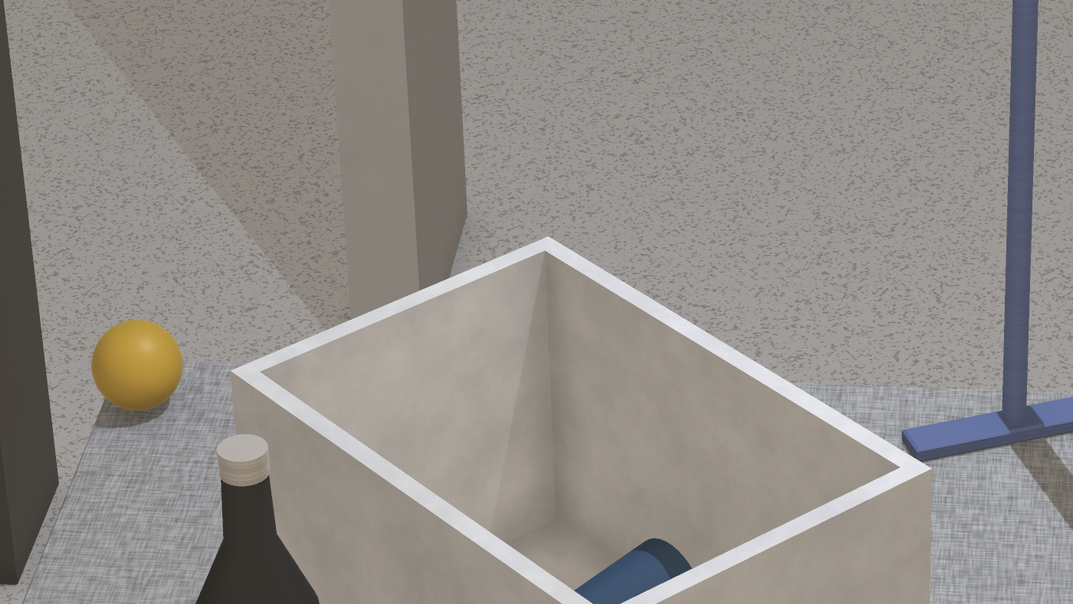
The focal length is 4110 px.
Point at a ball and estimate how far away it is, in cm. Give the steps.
Location: (136, 365)
Edges: (105, 397), (169, 333)
Size in pixels = √((169 - 105)² + (397 - 333)²) = 91 px
Actual size ≈ 6.6 cm
Depth = focal length × actual size / size in pixels = 4110 × 6.6 / 91 = 298.1 cm
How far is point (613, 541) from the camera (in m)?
2.816
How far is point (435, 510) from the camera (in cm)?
249.2
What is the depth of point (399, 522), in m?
2.527
